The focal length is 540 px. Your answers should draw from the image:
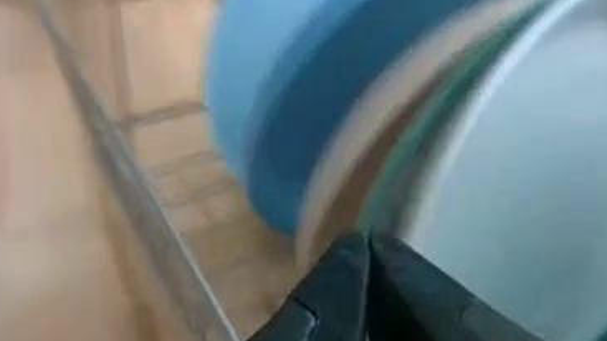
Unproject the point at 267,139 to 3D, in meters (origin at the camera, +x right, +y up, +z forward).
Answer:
(-0.015, 0.013, 0.232)

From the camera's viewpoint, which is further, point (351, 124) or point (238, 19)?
point (238, 19)

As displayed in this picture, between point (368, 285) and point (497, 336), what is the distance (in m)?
0.025

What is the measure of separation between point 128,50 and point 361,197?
0.324 m

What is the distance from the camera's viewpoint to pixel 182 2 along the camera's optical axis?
20.33 inches

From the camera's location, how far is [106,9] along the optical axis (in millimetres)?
487

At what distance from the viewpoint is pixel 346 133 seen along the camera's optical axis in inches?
7.76

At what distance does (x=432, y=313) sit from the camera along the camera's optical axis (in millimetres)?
69

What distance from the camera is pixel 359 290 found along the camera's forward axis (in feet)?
0.254

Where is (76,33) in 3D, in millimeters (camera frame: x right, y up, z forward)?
(-187, 113, 454)

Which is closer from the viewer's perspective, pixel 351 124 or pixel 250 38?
pixel 351 124

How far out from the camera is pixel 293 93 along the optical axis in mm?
220

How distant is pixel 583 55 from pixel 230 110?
16.0 cm

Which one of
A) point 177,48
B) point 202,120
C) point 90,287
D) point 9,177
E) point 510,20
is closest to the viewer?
point 510,20

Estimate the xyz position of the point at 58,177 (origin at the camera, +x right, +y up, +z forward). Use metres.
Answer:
(-0.153, -0.005, 0.346)

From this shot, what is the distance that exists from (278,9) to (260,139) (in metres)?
0.072

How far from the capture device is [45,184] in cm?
34.0

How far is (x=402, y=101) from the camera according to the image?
0.600ft

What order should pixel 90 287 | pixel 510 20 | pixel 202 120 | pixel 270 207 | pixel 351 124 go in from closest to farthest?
pixel 510 20
pixel 351 124
pixel 270 207
pixel 90 287
pixel 202 120

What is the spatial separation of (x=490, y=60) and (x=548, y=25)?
0.026 m

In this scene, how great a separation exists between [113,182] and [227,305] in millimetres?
114

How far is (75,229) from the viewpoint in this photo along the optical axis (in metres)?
0.322

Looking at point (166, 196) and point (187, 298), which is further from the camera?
point (166, 196)
